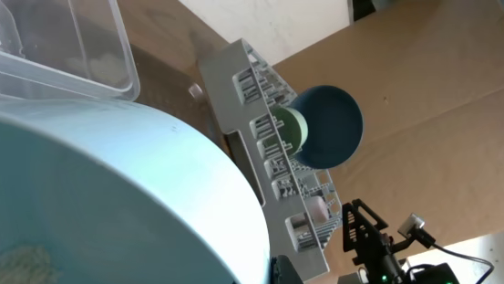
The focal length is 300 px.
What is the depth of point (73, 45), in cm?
22.0
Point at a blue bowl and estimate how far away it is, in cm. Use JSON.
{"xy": [329, 109], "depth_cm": 72.4}
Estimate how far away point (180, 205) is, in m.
0.06
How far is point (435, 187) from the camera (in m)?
0.96
